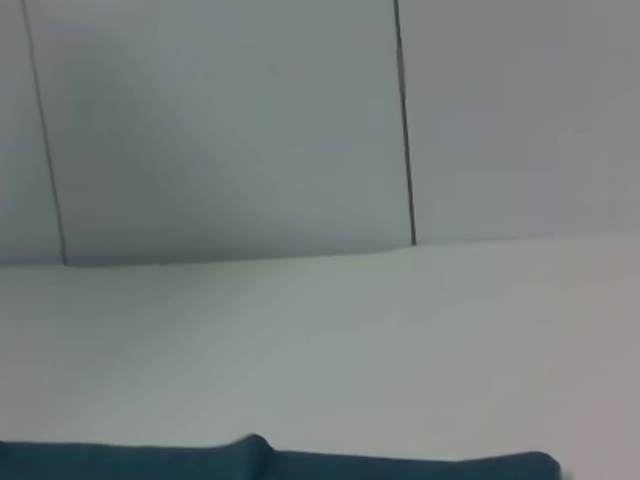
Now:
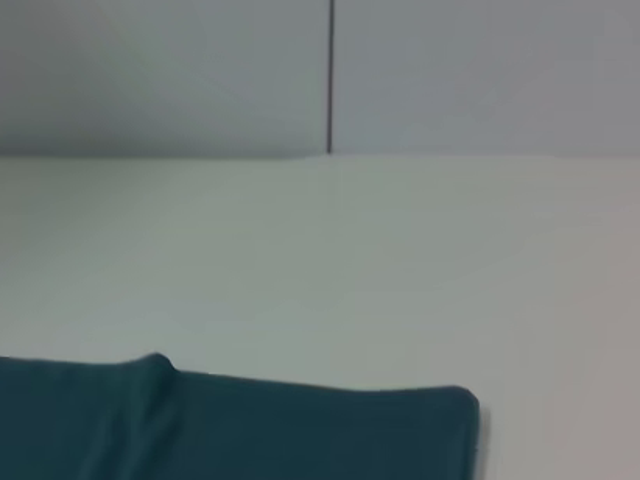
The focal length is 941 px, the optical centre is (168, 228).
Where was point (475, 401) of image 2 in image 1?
[556, 464]
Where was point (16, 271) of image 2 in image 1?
[124, 370]
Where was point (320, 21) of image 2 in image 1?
[393, 122]
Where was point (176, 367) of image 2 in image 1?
[273, 446]
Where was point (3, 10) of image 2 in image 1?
[102, 135]
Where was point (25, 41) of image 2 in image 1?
[122, 161]
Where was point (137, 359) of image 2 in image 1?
[237, 441]
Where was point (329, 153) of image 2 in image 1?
[413, 244]
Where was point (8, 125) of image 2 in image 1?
[110, 238]
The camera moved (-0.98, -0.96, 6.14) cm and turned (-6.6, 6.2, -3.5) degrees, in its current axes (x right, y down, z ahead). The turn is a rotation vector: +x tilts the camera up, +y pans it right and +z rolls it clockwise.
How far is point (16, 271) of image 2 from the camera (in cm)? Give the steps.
Same point in image 1: (124, 370)
Lens distortion: small
Without the rotation = (124, 370) rotated by (6.6, -6.2, 3.5) degrees = (17, 255)
Disparity in y = 255 - 271 = -16 px
Pixels from centre = 255 - 228 = 27 px
Depth = (focal length * move down - pixels from centre * move ahead) / disparity = (941 * (-0.96) - 27 * 6.14) / (-16) = (-903.36 - 165.78) / (-16) = -1069.14 / (-16) = 66.8 cm
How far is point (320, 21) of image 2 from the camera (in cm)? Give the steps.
Same point in image 1: (393, 122)
Lens distortion: small
Without the rotation = (393, 122) rotated by (6.6, -6.2, 3.5) degrees = (300, 25)
Disparity in x = 300 - 320 = -20 px
Pixels from centre = 300 - 168 = 132 px
Depth = (focal length * move right - pixels from centre * move ahead) / disparity = (941 * (-0.98) - 132 * 6.14) / (-20) = (-922.18 - 810.48) / (-20) = -1732.66 / (-20) = 86.6 cm
